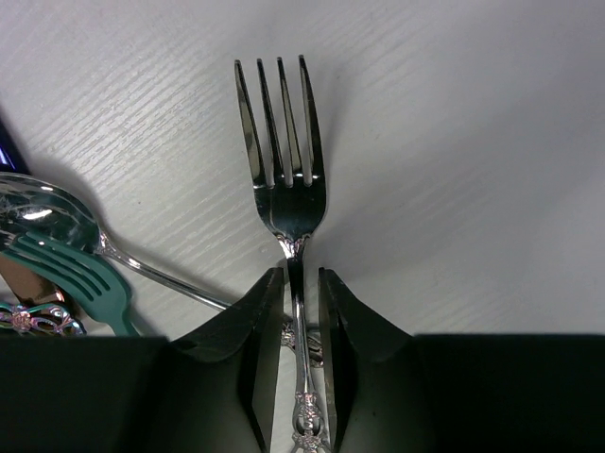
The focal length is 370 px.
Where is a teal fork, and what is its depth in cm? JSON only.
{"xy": [97, 287], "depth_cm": 14.9}
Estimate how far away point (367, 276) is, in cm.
14.7
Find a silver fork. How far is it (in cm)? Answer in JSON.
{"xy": [290, 207], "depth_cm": 13.4}
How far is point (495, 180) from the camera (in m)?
0.133
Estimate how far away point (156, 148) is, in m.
0.133
